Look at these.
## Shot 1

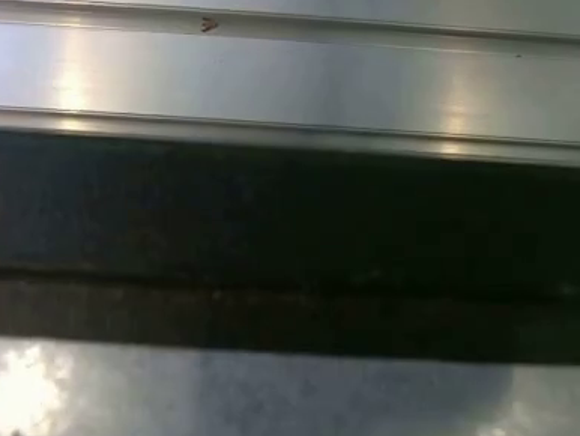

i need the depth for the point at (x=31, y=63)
Approx. 20 cm
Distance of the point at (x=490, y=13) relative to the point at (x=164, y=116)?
Approx. 13 cm
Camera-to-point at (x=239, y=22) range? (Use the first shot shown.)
Approx. 22 cm
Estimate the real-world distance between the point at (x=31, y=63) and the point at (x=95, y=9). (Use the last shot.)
Approx. 3 cm
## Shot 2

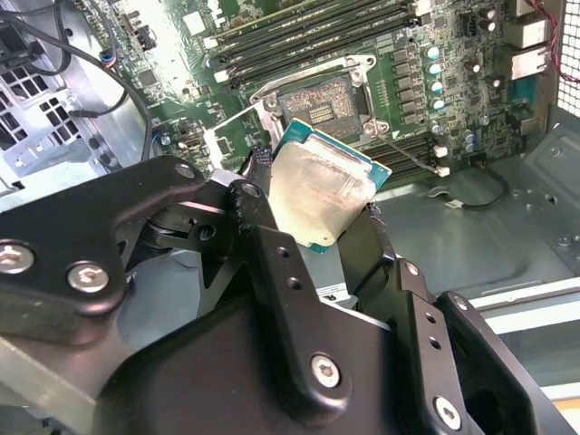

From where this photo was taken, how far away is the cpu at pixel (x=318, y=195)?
Approx. 14 cm
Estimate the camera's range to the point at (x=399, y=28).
Approx. 26 cm
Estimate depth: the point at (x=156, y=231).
Approx. 10 cm
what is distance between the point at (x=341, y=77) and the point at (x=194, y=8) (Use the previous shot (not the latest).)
Approx. 6 cm
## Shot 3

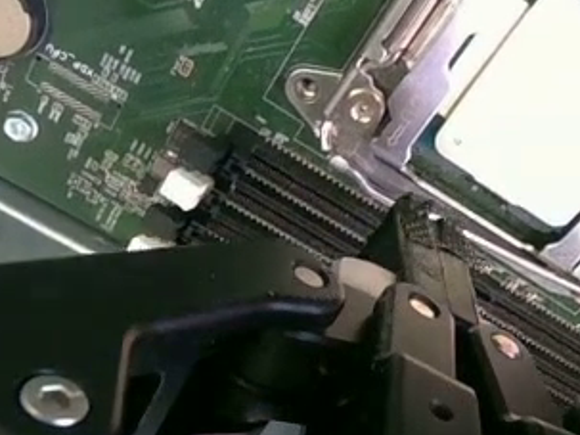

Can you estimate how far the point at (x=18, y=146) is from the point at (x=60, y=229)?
Approx. 2 cm
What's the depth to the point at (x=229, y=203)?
Approx. 19 cm
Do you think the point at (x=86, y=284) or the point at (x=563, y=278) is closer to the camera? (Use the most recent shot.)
The point at (x=86, y=284)
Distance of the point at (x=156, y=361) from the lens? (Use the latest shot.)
Approx. 9 cm
